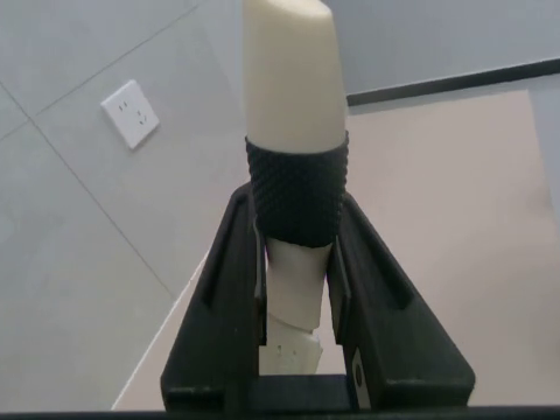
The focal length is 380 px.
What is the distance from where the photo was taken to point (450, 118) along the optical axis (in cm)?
84.4

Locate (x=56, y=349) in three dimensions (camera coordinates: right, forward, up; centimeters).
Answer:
(-28.8, 46.4, -17.9)

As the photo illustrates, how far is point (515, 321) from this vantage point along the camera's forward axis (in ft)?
1.483

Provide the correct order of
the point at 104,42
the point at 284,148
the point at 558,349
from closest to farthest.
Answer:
the point at 284,148
the point at 558,349
the point at 104,42

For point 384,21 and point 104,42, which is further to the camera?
point 384,21

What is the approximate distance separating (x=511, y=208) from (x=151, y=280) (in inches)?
22.96

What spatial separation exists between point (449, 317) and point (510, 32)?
1.903 metres

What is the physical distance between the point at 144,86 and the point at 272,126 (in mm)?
601

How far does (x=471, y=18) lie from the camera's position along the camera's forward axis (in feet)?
6.027

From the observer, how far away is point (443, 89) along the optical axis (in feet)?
6.818

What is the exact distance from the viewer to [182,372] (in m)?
0.060

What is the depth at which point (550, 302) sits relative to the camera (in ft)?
1.501

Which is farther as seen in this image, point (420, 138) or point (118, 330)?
point (420, 138)

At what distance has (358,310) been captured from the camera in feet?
0.240

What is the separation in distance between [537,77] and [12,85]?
233.8 cm

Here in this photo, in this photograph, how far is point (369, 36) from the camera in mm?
2009

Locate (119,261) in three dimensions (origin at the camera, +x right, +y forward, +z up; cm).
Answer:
(-24.2, 55.3, -7.8)

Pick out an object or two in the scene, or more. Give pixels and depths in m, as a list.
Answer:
- utensil (292, 95): 0.067 m
